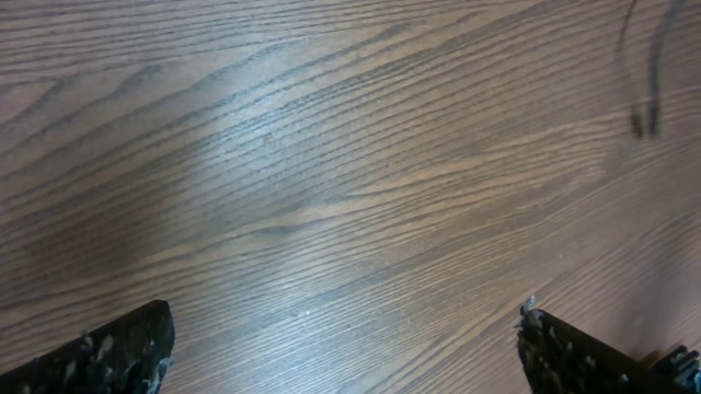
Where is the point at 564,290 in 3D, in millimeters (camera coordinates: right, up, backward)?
(241, -106, -401)

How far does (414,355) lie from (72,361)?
31.8 cm

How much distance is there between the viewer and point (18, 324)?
219 mm

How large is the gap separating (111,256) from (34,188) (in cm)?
5.9

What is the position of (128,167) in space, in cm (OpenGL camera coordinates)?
(-14.4, 1.9, -22.9)

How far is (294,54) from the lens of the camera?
256 millimetres

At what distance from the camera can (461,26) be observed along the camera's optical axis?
30.3 centimetres

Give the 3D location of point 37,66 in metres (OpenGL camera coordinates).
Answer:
(-0.183, 0.076, -0.205)

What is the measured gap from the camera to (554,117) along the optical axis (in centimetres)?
35.7

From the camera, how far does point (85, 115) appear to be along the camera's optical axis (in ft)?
0.71

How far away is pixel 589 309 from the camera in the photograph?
423mm

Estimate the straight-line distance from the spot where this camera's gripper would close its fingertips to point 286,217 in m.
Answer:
0.18

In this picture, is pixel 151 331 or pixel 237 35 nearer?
pixel 151 331

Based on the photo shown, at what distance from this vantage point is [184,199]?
243 millimetres

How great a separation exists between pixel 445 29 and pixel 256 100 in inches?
6.66

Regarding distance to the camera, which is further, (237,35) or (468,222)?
(468,222)

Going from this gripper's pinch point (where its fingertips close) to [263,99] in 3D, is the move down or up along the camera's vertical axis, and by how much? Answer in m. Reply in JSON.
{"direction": "up", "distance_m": 0.104}

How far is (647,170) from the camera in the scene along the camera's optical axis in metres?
0.42

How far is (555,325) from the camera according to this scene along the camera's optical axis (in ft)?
0.27

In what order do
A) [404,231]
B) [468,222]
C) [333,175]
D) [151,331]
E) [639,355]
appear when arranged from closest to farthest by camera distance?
[151,331]
[333,175]
[404,231]
[468,222]
[639,355]

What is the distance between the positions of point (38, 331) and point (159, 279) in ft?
0.24

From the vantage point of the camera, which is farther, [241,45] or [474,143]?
[474,143]

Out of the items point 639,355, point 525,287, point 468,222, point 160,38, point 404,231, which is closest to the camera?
point 160,38

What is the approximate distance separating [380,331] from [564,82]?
30.4cm

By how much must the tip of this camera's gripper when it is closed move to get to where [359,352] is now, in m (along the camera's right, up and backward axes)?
(0.008, -0.103, -0.218)

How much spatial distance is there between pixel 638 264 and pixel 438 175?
32.9 cm

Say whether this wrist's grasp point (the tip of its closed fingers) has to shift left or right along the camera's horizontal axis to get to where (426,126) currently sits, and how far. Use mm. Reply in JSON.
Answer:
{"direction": "right", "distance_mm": 65}
